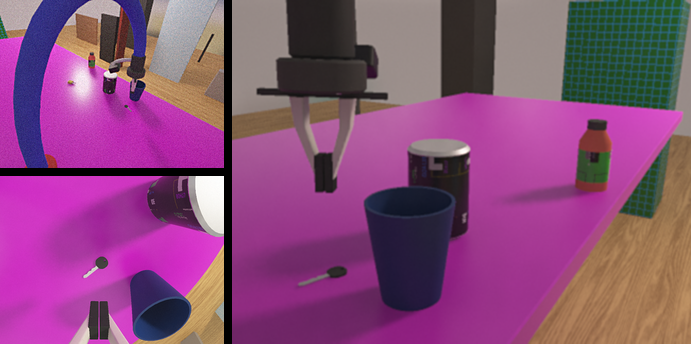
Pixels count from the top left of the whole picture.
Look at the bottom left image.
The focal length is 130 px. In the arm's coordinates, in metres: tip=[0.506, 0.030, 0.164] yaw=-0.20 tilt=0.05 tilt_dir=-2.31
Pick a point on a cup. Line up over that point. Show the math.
Cup: pixel (160, 313)
Spot straight below the gripper: (100, 269)
Gap right in the image ≈ 0.099 m
Gap up in the image ≈ -0.052 m
Image right, in the arm's axes = (cos(yaw), sin(yaw)) = (cos(-0.20), sin(-0.20)) = (0.980, -0.199)
Image up, in the arm's axes = (-sin(yaw), cos(yaw)) = (0.199, 0.980)
Move = gap right × image right + gap up × image up = 0.099 × (0.980, -0.199) + (-0.052) × (0.199, 0.980) = (0.087, -0.071) m
Target = tip + move = (0.506, 0.030) + (0.087, -0.071) = (0.593, -0.041) m
Distance to move = √(0.087² + (-0.071)²) = 0.112 m
Lined up before the move (within 0.02 m)? 0.112 ≥ 0.02, so no
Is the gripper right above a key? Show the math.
Key: pixel (98, 265)
Spot straight below the gripper: (100, 269)
Gap right in the image ≈ -0.004 m
Gap up in the image ≈ 0.008 m
Image right, in the arm's axes = (cos(yaw), sin(yaw)) = (cos(-0.20), sin(-0.20)) = (0.980, -0.199)
Image up, in the arm's axes = (-sin(yaw), cos(yaw)) = (0.199, 0.980)
Move = gap right × image right + gap up × image up = -0.004 × (0.980, -0.199) + 0.008 × (0.199, 0.980) = (-0.002, 0.009) m
Target = tip + move = (0.506, 0.030) + (-0.002, 0.009) = (0.504, 0.039) m
Distance to move = √((-0.002)² + 0.009²) = 0.009 m
Lined up (within 0.02 m)? 0.009 < 0.02, so yes
